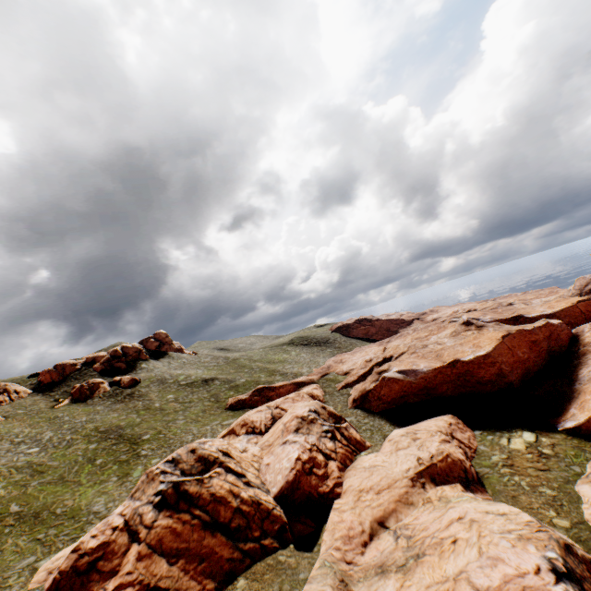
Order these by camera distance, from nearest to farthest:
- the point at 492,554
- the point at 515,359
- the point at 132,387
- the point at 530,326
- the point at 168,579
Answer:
1. the point at 492,554
2. the point at 168,579
3. the point at 515,359
4. the point at 530,326
5. the point at 132,387

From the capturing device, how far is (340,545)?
23.5 metres

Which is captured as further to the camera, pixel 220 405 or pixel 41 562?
pixel 220 405

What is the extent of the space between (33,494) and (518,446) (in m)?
54.7

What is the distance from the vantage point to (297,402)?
4878 centimetres

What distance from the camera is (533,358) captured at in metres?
48.0

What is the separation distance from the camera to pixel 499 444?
3500cm

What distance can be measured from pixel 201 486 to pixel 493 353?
4306 cm

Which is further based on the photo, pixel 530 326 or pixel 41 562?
pixel 530 326

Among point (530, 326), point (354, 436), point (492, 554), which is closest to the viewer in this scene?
point (492, 554)

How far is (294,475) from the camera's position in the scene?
2827cm

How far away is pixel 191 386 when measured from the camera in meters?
62.3

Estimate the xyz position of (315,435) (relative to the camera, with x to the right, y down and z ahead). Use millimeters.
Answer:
(2297, 16186, 34188)

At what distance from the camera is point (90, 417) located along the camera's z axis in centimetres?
5116

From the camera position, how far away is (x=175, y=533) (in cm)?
2288

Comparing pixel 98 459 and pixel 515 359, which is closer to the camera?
pixel 98 459

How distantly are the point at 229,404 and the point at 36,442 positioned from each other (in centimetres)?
2823

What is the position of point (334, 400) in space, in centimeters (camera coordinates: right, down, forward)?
(693, 1850, 5216)

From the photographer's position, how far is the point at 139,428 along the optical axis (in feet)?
152

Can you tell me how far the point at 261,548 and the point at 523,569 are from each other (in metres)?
18.2

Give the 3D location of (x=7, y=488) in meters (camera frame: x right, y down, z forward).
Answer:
(-32.34, 21.64, 33.22)

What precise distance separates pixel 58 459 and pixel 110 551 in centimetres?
2581

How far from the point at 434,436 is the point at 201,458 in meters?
25.2
